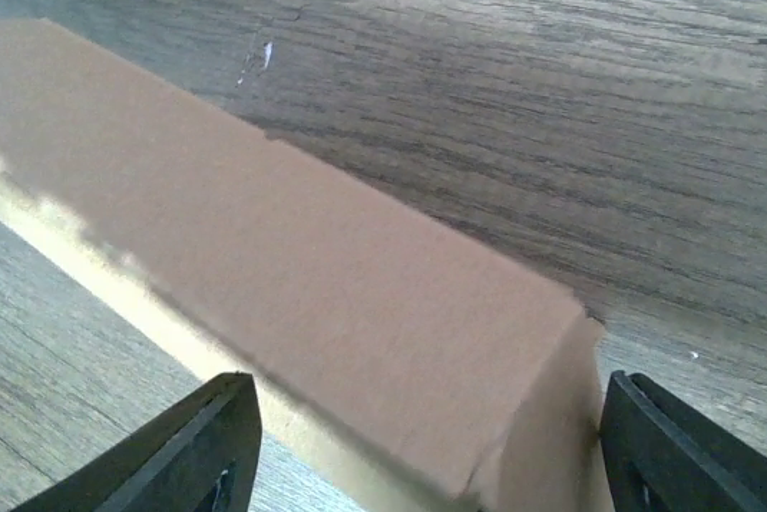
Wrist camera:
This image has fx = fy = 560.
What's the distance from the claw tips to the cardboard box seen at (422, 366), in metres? 0.009 metres.
